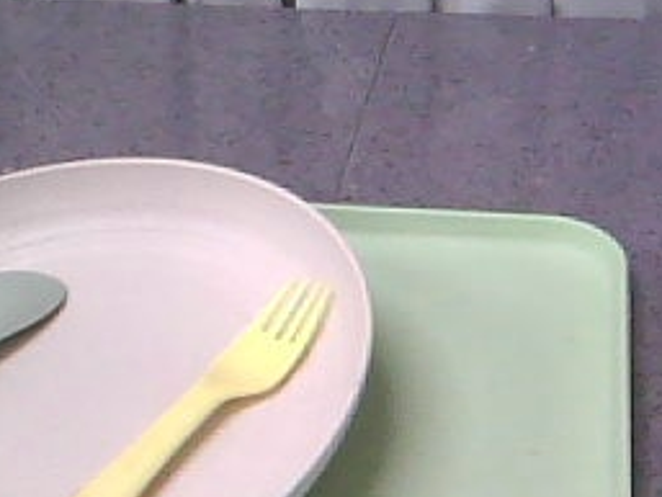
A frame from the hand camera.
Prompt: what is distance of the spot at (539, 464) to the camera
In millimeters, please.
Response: 419 mm.

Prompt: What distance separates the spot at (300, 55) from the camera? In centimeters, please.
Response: I'd say 70.8 cm.

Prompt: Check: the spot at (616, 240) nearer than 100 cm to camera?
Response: Yes

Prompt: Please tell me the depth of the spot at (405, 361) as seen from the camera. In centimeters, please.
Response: That's 47.1 cm.

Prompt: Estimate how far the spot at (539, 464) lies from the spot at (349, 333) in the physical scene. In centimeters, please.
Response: ~8.3 cm

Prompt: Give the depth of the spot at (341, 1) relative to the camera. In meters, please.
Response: Looks like 0.760 m.

